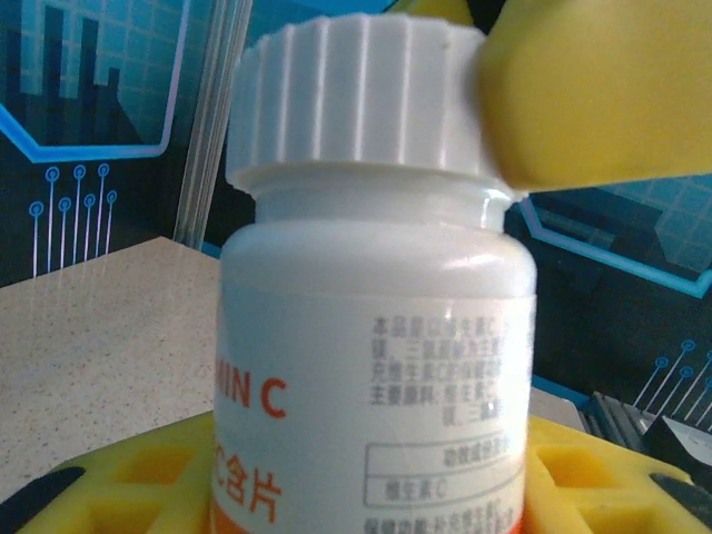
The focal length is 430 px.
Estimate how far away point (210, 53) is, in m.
0.657
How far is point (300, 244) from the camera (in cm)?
5.2
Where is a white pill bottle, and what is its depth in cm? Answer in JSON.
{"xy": [376, 314], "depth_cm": 4.9}
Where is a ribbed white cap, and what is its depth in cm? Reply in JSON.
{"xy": [376, 89], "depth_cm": 5.0}
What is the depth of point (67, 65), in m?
0.455
